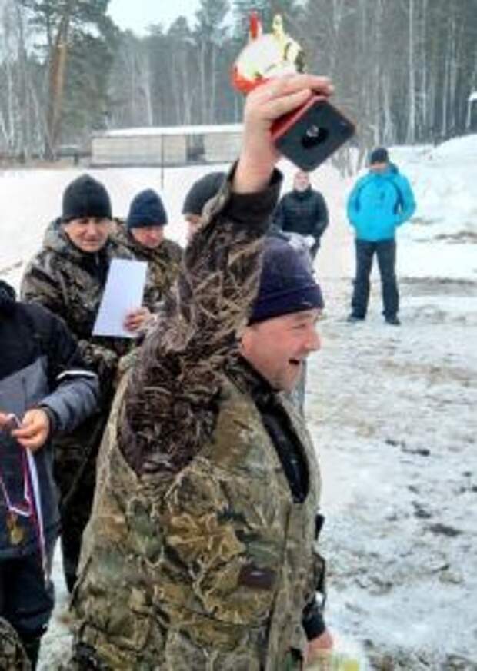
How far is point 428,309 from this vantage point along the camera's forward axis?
10.9m

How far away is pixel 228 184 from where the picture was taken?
1.38m

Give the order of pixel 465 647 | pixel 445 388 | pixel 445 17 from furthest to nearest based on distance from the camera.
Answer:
pixel 445 17
pixel 445 388
pixel 465 647

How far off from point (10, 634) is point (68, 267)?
2105mm

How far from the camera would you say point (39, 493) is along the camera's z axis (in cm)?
267

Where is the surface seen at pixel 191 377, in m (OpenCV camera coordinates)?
(-0.08, 0.07, 1.49)

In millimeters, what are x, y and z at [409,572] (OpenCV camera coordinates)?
(852, 1180, 4402)

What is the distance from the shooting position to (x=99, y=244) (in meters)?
3.49

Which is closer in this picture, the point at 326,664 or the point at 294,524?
the point at 294,524

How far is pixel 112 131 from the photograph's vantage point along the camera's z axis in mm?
47281

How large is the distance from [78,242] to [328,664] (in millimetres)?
1986

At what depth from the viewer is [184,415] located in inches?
59.6

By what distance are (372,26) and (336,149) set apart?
40.8 m

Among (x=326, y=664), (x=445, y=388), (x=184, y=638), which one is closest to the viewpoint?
(x=184, y=638)

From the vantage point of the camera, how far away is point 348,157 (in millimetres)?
34938

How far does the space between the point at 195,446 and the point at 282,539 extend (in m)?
0.26

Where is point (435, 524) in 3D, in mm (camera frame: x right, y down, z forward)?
(1088, 1048, 4895)

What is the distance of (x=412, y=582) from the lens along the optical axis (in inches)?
170

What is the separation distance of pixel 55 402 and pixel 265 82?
161 centimetres

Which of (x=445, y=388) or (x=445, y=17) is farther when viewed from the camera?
(x=445, y=17)

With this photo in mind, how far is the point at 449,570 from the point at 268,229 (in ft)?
11.2

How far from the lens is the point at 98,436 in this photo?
3.44 m

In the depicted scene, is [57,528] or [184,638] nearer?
[184,638]
